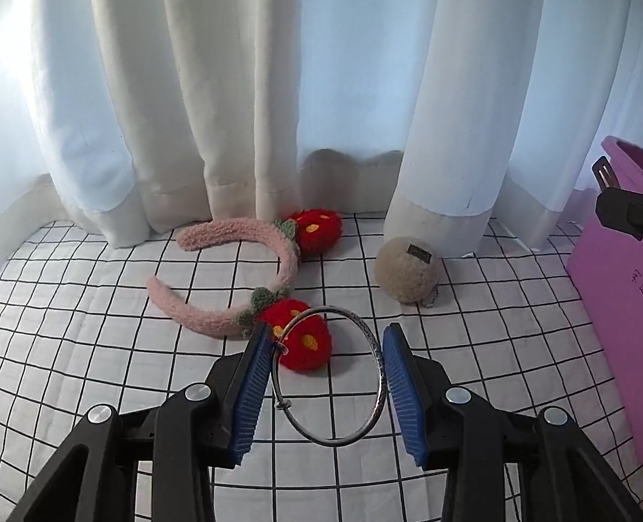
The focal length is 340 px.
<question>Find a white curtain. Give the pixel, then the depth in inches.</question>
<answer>(274, 45), 9.2 inches</answer>
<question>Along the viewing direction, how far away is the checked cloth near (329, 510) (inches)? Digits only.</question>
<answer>7.9</answer>
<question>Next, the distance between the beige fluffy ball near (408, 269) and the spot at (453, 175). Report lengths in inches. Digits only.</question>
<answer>4.0</answer>
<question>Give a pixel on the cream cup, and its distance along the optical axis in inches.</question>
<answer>Not in this picture.</answer>
